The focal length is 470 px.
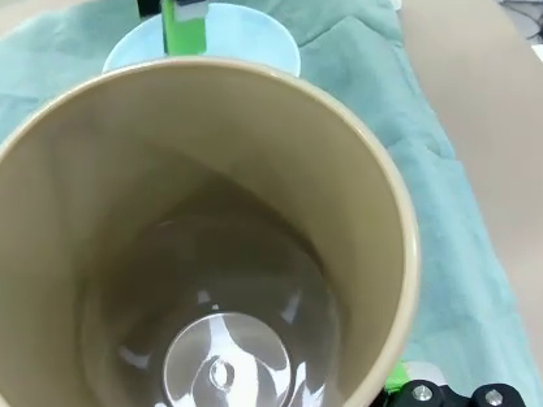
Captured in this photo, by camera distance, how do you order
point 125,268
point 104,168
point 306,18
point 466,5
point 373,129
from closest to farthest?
point 104,168 < point 125,268 < point 373,129 < point 306,18 < point 466,5

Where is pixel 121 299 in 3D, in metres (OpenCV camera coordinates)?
(-0.048, 0.031, 0.145)

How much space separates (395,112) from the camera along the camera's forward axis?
0.919ft

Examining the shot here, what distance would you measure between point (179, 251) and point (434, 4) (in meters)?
0.34

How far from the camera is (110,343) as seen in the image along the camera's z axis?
13.8 centimetres

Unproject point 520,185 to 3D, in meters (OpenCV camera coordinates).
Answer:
(0.162, -0.011, 0.278)

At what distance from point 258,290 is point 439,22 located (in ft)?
1.01

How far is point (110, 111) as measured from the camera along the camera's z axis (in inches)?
4.46

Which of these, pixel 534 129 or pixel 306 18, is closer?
pixel 534 129

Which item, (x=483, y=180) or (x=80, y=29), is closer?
(x=483, y=180)

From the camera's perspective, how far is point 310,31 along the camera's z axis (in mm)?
328

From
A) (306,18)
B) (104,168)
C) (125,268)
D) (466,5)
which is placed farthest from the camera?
(466,5)

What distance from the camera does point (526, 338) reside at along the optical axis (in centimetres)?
22.8

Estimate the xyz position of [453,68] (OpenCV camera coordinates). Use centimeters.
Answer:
(14.0, -10.2, 33.3)

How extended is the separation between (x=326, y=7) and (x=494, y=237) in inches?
8.07

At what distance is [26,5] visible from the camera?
0.40 metres

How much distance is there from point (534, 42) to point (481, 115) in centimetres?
169.0

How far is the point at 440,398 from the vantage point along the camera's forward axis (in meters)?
0.09

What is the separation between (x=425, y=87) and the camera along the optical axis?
0.32 meters

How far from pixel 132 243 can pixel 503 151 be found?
0.832 feet

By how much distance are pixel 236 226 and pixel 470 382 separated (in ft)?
0.46

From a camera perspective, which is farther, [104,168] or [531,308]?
[531,308]

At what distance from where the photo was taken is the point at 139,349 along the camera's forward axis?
5.79 inches
